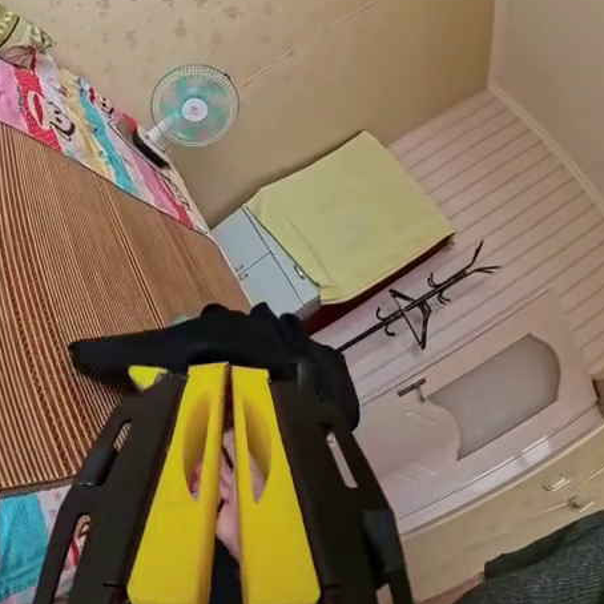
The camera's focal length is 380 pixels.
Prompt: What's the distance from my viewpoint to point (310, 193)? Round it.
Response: Looks like 2.8 meters.

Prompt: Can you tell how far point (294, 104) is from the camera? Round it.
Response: Around 2.4 meters.

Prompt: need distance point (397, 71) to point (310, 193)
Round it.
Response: Close to 1.2 meters.

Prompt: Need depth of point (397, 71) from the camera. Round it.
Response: I'd estimate 2.6 meters.

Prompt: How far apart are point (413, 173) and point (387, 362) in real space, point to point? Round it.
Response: The distance is about 1.6 meters.

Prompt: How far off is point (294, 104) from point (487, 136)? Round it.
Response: That's roughly 1.7 meters.

